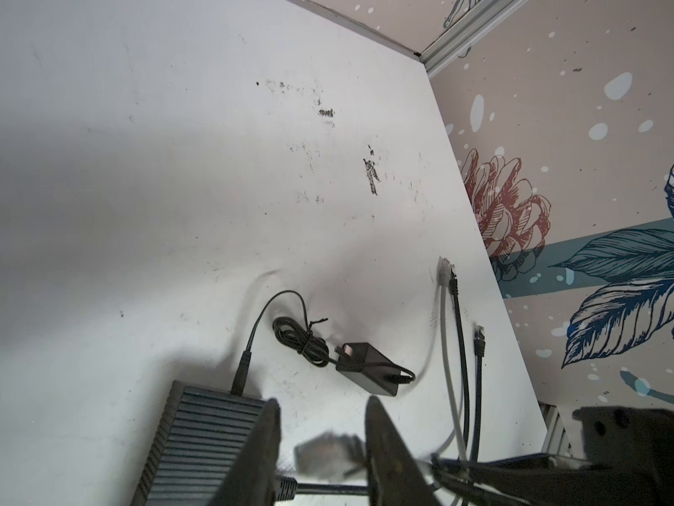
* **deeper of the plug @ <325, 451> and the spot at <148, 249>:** The plug @ <325, 451>
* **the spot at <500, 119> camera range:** 57.4 cm
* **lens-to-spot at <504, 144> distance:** 57.7 cm
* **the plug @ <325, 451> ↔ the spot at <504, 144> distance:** 59.6 cm
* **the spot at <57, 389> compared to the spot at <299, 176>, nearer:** The spot at <57, 389>
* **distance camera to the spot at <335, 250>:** 30.3 cm
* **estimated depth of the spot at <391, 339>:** 32.9 cm
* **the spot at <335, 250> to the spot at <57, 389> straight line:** 22.8 cm
